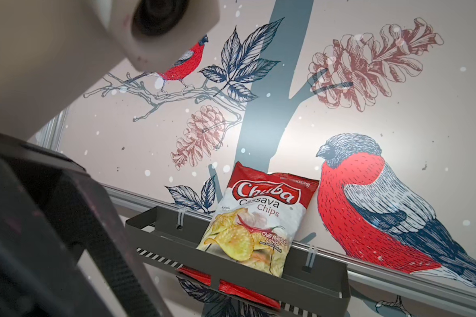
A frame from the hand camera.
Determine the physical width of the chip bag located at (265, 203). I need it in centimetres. 16.0
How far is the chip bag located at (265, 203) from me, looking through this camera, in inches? 20.3
